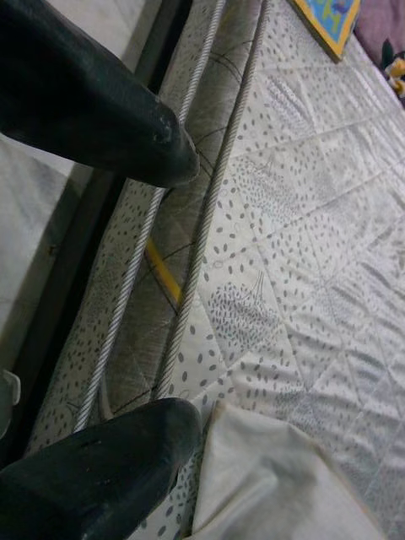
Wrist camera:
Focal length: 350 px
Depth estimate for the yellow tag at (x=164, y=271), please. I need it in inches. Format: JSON {"answer_in": 13.2}
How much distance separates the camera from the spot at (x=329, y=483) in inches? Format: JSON {"answer_in": 11.5}
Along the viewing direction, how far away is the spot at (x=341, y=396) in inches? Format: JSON {"answer_in": 18.1}
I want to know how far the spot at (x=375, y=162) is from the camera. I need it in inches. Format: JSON {"answer_in": 24.2}
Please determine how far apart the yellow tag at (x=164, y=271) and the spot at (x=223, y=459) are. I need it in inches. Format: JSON {"answer_in": 7.3}
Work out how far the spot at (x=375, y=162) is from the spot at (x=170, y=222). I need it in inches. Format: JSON {"answer_in": 17.7}
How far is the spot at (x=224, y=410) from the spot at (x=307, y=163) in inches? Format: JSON {"answer_in": 13.5}
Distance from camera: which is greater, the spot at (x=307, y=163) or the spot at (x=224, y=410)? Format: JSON {"answer": "spot at (x=307, y=163)"}
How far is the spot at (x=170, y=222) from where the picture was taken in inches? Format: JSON {"answer_in": 14.1}
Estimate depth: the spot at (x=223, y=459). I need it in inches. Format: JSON {"answer_in": 12.5}
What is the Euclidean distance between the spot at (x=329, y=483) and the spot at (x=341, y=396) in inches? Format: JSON {"answer_in": 7.3}
